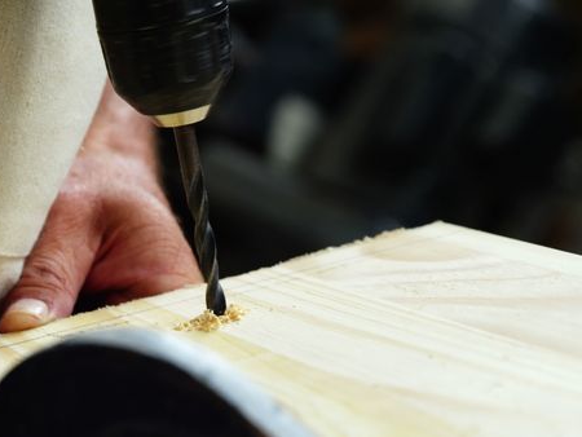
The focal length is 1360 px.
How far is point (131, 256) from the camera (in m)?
0.64
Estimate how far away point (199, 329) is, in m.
0.54
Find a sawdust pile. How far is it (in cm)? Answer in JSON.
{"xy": [212, 319], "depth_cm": 53.7}
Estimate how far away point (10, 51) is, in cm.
54.3
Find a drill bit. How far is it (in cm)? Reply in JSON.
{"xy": [199, 216], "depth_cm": 52.2}
